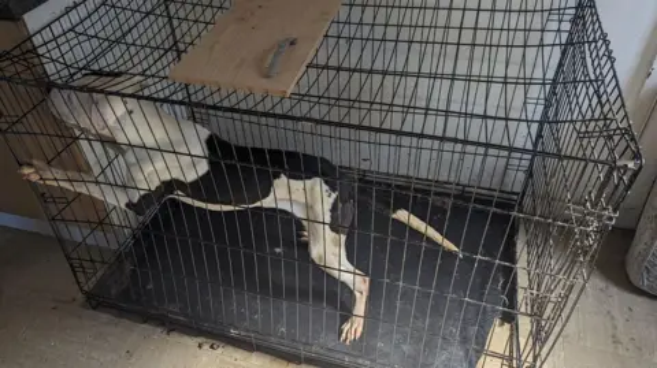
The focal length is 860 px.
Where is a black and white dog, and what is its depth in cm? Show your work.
Pixel: (214, 174)
Endpoints: (49, 104), (456, 248)
Span in pixels = √((456 - 49)² + (248 - 104)²) = 432 px
True span ≈ 109.4 cm
Depth = focal length · true span / span in pixels = 860 · 109.4 / 432 = 217.8 cm
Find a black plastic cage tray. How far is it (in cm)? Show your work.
Pixel: (316, 301)
Endpoints: (107, 272), (513, 293)
Span in pixels = √((513 - 107)² + (293 - 272)²) = 407 px
True span ≈ 111.6 cm
Depth = focal length · true span / span in pixels = 860 · 111.6 / 407 = 235.8 cm
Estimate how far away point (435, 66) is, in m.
2.41
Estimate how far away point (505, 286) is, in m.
2.36
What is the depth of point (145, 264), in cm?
245.0
